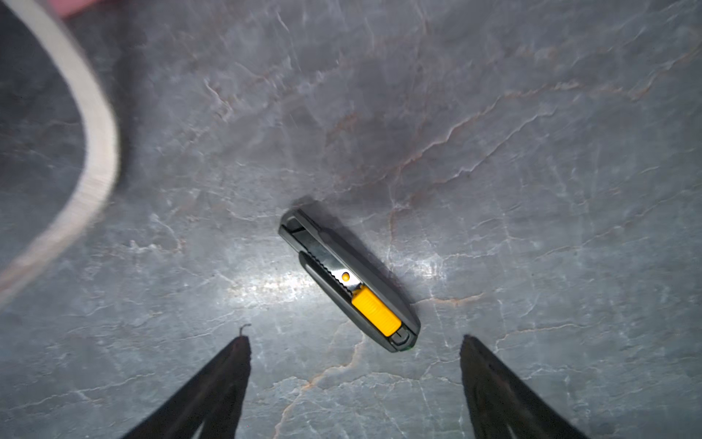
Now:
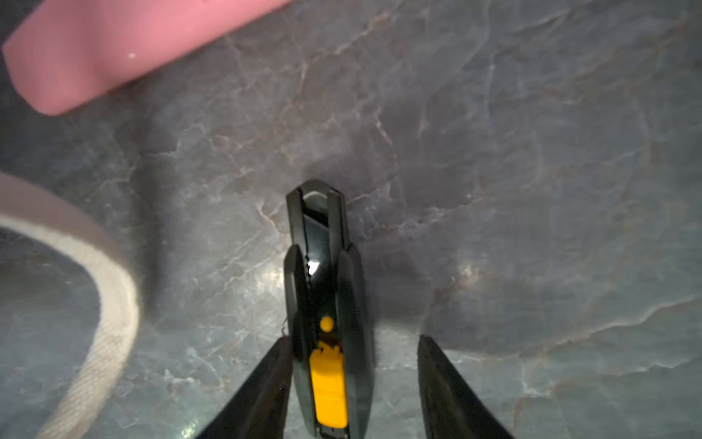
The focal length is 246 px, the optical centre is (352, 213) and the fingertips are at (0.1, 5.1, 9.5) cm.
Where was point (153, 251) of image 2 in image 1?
[126, 127]
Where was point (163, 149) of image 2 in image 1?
[138, 42]
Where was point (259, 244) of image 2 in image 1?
[207, 111]
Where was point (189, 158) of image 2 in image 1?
[156, 49]
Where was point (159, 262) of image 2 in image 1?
[131, 136]
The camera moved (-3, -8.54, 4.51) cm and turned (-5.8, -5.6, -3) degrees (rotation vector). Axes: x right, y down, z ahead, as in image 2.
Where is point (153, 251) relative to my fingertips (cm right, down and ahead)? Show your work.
In image 1: (126, 127)
Lens distortion: small
Without the rotation = (126, 127) rotated by (5.8, 5.6, 3) degrees = (164, 95)
Shift in y = 95 - 251 = -156 px
Pixels from centre = 95 - 213 = -118 px
Depth = (focal length × move down - pixels from centre × move ahead) / shift = (246 × (-8.54) - (-118) × 4.51) / (-156) = (-2100.84 - (-532.18)) / (-156) = -1568.66 / (-156) = 10.1 cm
Right of the camera ≈ -8.2 cm
Down from the camera ≈ 1.4 cm
Offset = (right, down, depth) - fingertips = (-8.2, 1.4, 10.1) - (0.1, 5.1, 9.5) = (-8.3, -3.7, 0.6) cm
If I closed now, would that point be between the fingertips? no
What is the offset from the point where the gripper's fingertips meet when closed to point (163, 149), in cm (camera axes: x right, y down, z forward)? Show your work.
In image 1: (138, 42)
Lens distortion: small, but non-square pixels can throw off triangulation
Depth by eye ≈ 9.3 cm
Right of the camera = (x - centre x) × depth / focal length = (163 - 352) × 9.3 / 246 = -7.1 cm
Down from the camera = (y - centre y) × depth / focal length = (149 - 213) × 9.3 / 246 = -2.4 cm
Offset = (right, down, depth) - fingertips = (-7.1, -2.4, 9.3) - (0.1, 5.1, 9.5) = (-7.2, -7.5, -0.2) cm
If I closed now, would that point be between the fingertips? no
